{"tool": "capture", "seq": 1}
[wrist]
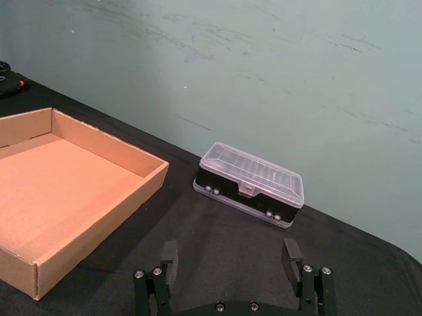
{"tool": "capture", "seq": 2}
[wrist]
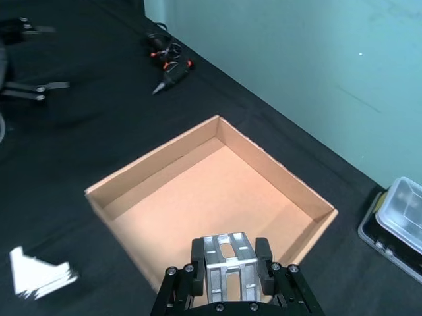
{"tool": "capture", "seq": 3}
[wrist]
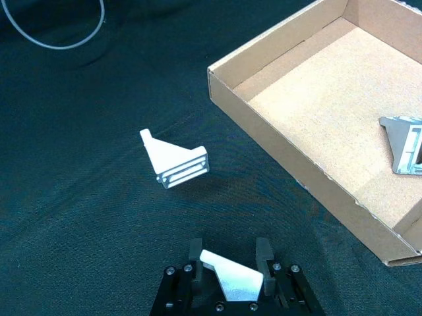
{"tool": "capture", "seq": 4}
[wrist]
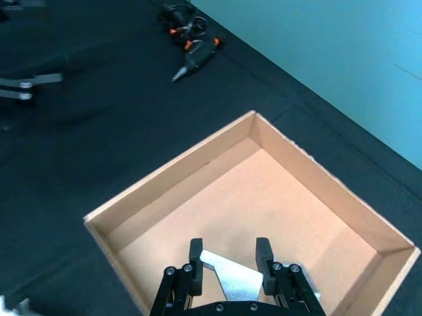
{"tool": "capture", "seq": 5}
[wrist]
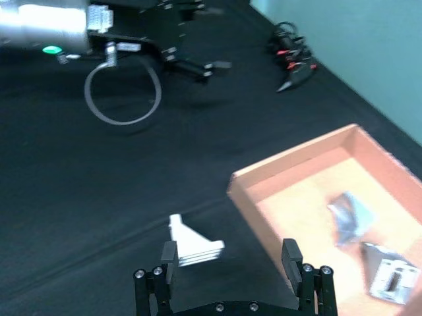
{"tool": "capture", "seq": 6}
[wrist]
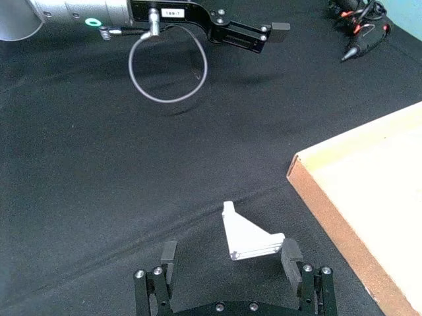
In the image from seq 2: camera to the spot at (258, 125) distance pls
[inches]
about 17.0 inches
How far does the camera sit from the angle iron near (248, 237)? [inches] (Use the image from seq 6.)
about 7.6 inches
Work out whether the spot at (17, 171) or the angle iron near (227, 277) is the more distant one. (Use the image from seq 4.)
the spot at (17, 171)
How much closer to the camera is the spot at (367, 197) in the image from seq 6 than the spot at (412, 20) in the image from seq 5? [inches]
13.7 inches
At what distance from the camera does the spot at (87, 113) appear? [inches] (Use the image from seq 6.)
about 12.2 inches
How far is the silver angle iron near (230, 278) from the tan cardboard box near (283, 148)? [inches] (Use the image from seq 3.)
about 4.1 inches
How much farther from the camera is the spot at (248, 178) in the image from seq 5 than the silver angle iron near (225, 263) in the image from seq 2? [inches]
5.9 inches
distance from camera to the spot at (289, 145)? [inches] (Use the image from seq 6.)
about 11.3 inches
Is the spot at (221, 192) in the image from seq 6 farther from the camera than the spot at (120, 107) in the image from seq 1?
no
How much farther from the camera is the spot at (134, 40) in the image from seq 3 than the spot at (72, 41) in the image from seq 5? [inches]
1.7 inches
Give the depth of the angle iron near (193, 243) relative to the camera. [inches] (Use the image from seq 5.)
about 8.9 inches
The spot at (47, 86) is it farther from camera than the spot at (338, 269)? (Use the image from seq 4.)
yes
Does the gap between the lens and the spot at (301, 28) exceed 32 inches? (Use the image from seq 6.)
no
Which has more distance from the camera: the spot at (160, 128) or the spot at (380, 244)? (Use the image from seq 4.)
the spot at (160, 128)
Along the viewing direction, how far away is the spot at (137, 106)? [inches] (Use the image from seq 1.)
about 31.9 inches
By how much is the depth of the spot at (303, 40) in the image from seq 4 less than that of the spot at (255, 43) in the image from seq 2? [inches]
3.9 inches
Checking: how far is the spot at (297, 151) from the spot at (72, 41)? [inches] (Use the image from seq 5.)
about 10.6 inches
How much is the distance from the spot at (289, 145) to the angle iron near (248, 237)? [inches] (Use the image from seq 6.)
about 5.2 inches
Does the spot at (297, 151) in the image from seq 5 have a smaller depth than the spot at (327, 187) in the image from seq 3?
no
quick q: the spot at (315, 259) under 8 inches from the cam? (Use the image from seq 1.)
no
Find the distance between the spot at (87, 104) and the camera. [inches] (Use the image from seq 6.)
about 12.5 inches
